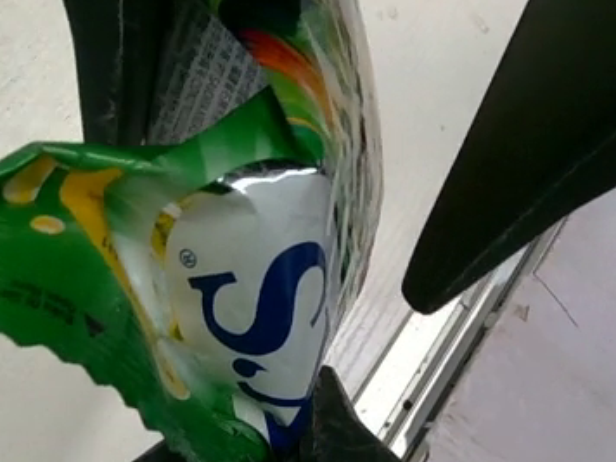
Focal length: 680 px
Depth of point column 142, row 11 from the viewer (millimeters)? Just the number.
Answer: 98
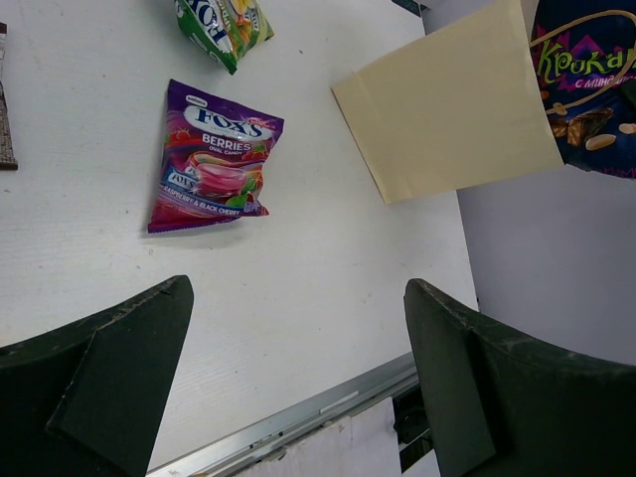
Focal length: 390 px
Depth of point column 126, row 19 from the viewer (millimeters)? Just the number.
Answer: 409
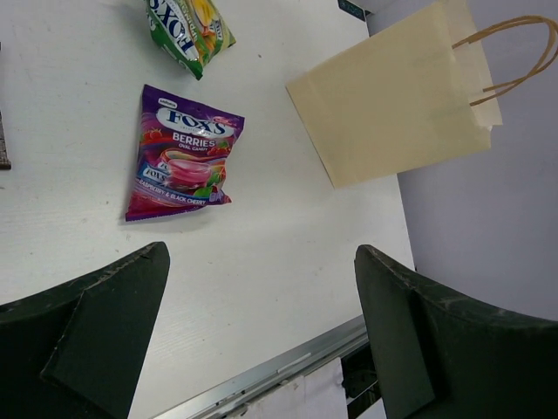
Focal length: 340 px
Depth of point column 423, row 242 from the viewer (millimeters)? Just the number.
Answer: 860
